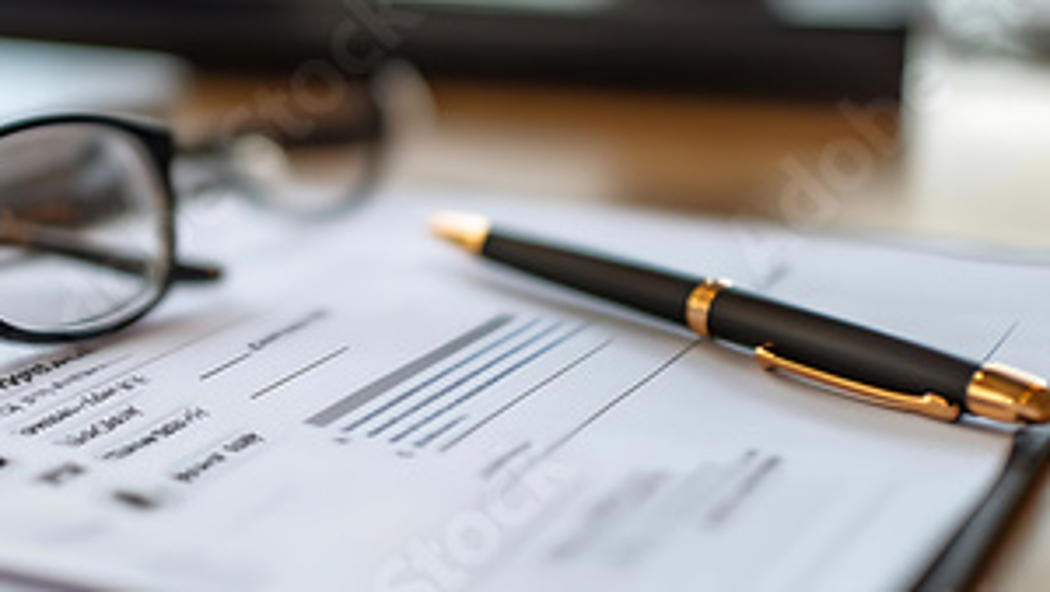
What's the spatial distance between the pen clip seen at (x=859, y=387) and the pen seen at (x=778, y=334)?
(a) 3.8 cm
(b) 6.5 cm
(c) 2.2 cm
(c) 2.2 cm
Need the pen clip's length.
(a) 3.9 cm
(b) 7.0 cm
(a) 3.9 cm
